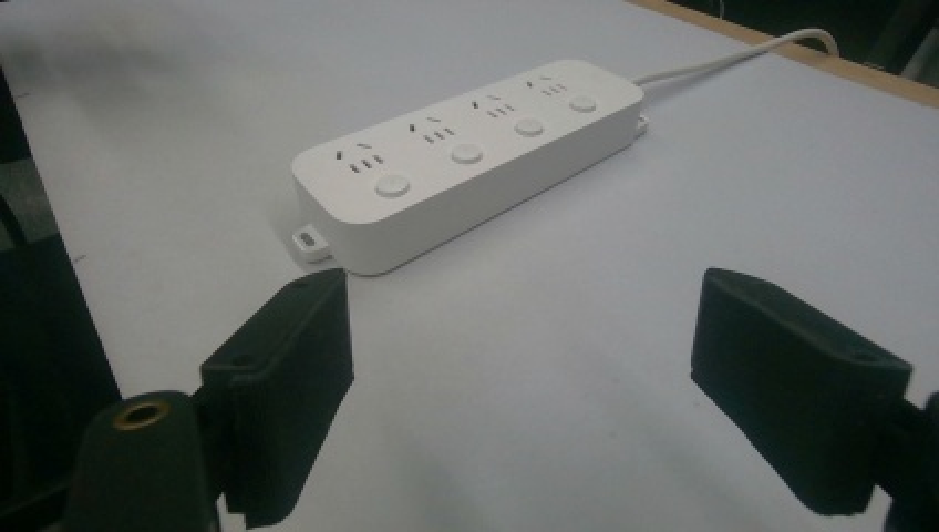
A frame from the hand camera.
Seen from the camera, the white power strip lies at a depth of 0.208 m.
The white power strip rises 0.033 m from the table.
